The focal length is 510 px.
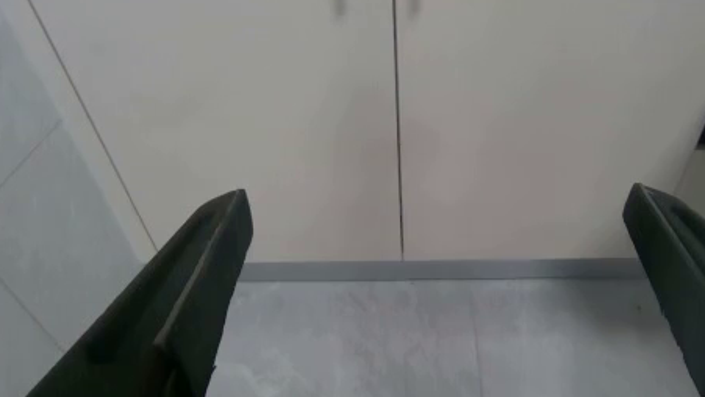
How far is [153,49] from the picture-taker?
63.7 centimetres

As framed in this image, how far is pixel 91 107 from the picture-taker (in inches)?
27.35

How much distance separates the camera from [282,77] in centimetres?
65.2

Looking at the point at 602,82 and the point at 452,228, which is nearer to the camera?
the point at 602,82

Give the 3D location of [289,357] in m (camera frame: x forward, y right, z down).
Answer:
(0.885, -0.107, 0.274)

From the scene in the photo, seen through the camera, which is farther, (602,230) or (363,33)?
(602,230)

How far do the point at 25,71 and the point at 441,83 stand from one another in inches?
19.39

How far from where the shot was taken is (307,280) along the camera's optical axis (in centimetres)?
99.1

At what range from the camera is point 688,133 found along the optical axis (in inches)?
26.10

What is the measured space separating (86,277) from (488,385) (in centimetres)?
62.6

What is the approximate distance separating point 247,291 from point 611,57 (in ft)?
2.39

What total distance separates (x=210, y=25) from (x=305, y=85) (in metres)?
0.12

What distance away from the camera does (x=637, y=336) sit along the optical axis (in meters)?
0.84

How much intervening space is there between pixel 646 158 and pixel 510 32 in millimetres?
293

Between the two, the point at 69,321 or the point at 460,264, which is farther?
the point at 460,264

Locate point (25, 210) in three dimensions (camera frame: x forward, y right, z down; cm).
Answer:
(63.2, -37.8, 1.5)

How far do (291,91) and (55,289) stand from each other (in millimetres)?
387

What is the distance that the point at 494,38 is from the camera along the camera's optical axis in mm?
598

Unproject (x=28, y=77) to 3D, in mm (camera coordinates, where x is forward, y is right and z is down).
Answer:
(650, -380, -142)

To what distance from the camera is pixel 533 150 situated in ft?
2.30

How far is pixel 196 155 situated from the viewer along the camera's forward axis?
2.427ft
